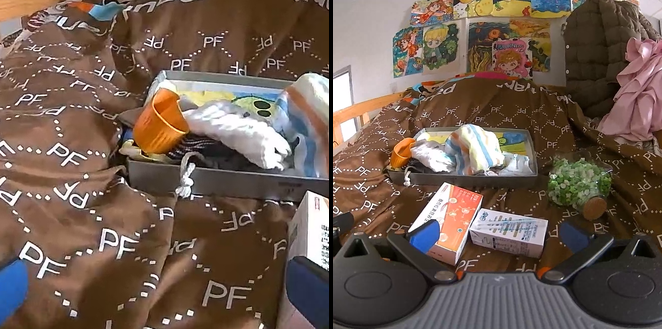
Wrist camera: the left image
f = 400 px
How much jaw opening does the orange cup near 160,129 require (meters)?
About 0.050 metres
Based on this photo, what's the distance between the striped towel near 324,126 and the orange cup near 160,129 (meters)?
About 0.172 metres
